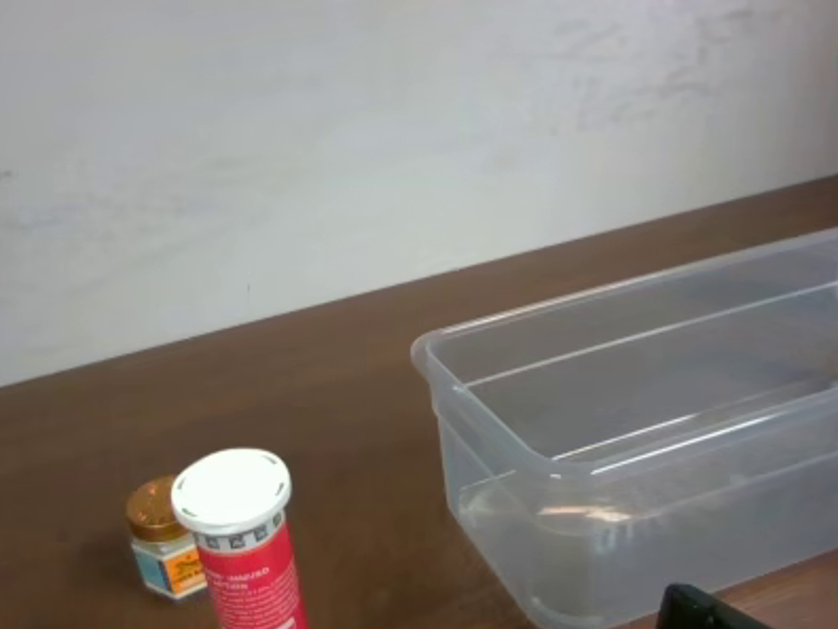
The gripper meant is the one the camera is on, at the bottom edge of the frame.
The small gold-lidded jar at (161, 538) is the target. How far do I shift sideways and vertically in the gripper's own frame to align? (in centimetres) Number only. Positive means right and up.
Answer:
[-7.8, -14.1]
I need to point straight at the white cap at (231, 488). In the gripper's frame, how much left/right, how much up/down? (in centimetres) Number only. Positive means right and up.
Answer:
[-2.4, -3.5]
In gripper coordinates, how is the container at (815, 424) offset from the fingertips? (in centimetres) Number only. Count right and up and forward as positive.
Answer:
[18.7, -5.6, 15.5]
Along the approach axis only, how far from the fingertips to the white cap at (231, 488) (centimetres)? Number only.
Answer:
8.3
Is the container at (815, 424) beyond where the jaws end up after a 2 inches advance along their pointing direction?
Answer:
yes
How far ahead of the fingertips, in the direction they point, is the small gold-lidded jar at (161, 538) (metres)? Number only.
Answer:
0.193
